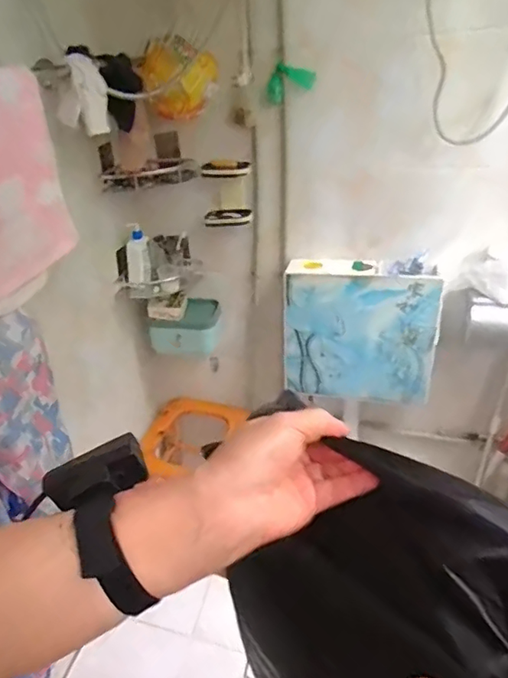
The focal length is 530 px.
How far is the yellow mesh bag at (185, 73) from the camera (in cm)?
112.8
